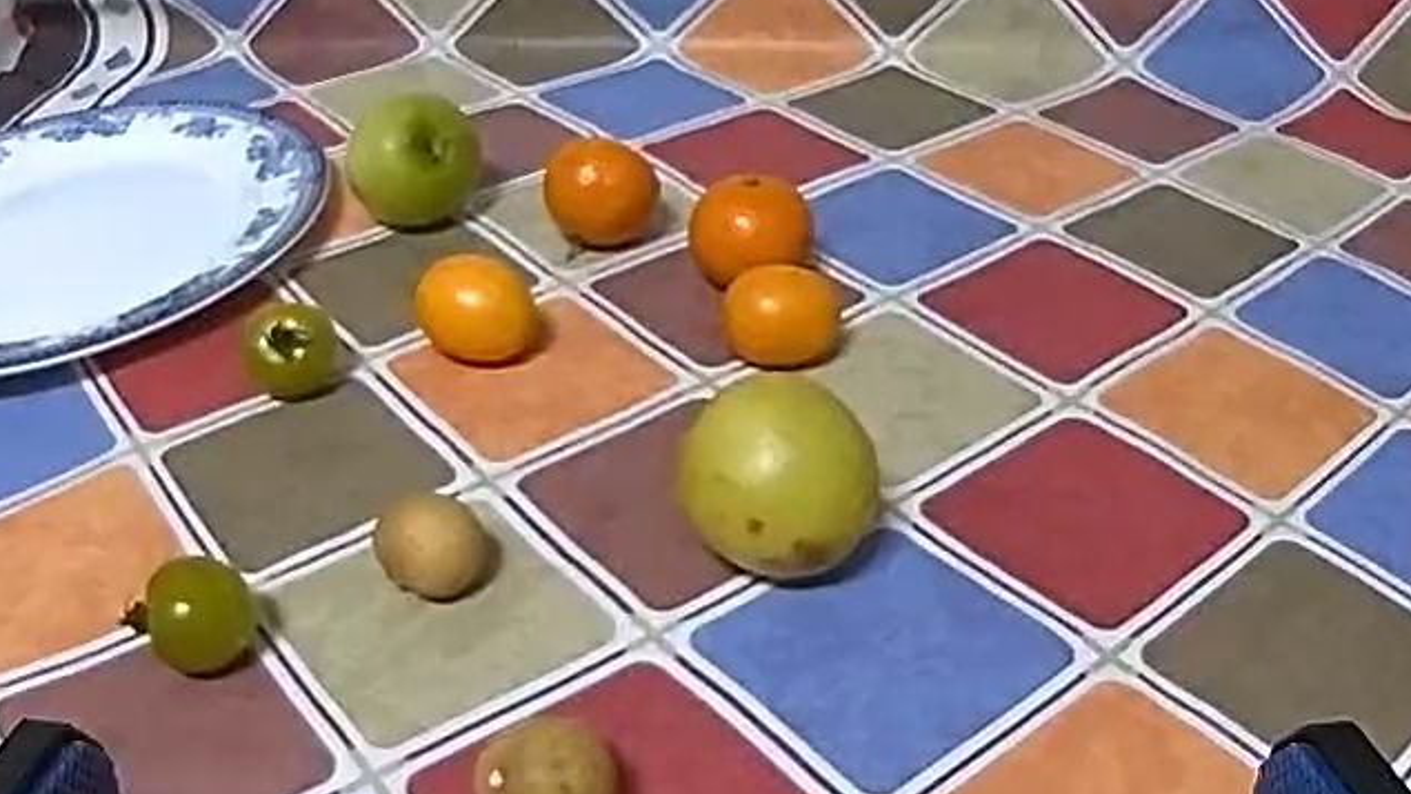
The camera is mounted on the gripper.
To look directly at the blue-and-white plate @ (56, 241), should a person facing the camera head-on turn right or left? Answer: right
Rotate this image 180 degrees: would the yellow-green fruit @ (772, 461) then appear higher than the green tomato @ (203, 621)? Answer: no
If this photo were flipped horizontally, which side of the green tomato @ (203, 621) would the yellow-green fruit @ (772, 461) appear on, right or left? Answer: left
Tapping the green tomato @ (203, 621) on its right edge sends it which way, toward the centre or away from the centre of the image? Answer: away from the centre
